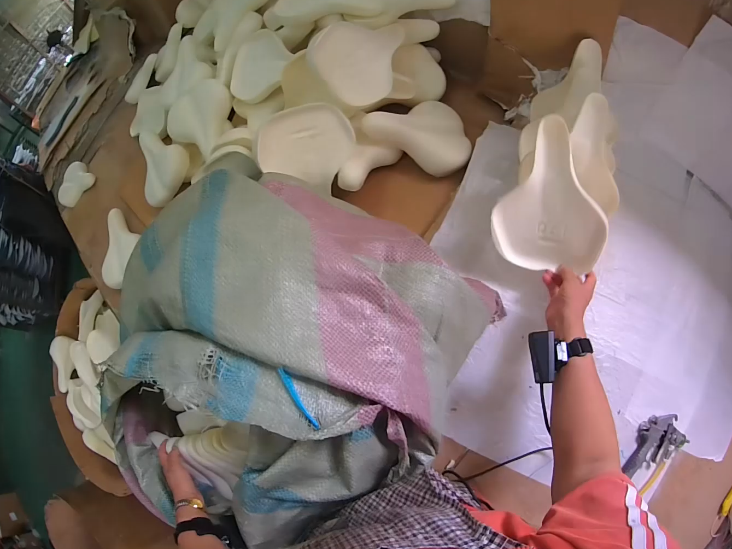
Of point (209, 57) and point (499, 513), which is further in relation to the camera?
point (209, 57)

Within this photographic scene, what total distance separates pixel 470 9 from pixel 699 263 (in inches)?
30.40

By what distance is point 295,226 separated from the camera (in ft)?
1.309

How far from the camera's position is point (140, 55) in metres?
1.030

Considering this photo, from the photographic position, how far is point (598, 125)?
1.443ft

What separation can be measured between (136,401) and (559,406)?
0.741 meters

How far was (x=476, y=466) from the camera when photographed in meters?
0.484

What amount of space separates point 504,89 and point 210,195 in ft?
2.324

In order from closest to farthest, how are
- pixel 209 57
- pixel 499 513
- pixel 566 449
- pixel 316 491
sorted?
pixel 499 513 < pixel 566 449 < pixel 316 491 < pixel 209 57

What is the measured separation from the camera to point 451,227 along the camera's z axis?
62.1 cm

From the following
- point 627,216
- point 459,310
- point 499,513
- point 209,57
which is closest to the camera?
point 499,513

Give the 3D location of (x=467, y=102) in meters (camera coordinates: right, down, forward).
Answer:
(0.270, -0.471, 0.803)

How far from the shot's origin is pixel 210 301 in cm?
35.4

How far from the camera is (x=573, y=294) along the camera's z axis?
16.73 inches

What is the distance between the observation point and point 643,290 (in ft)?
1.582

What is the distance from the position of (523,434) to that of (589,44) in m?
0.741

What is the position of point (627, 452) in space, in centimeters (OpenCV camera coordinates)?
(48.6, 34.0, 42.3)

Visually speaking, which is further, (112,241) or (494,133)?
(112,241)

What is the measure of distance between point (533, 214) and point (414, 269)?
23.5 cm

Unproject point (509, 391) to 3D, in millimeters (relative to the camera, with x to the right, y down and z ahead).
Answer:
(239, 198, 504)

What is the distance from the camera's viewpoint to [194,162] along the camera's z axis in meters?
0.832

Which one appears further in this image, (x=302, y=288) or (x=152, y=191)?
(x=152, y=191)

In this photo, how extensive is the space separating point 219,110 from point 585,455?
1.000m
